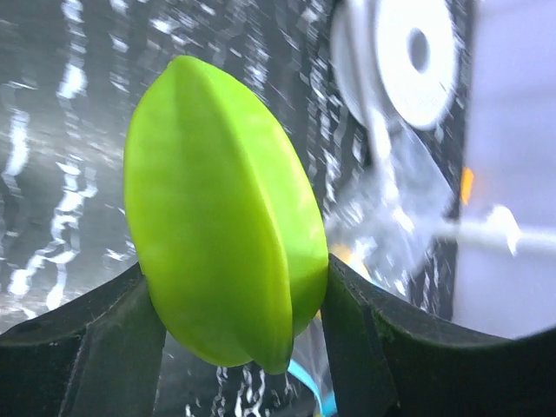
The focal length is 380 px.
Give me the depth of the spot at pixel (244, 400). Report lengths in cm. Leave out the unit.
42.4

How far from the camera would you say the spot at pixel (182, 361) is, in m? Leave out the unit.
0.369

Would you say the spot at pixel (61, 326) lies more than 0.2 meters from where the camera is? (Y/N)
N

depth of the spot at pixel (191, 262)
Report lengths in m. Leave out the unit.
0.102

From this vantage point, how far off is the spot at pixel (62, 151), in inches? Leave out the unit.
11.2

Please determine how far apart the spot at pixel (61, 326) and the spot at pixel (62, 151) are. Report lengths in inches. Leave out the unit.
10.2

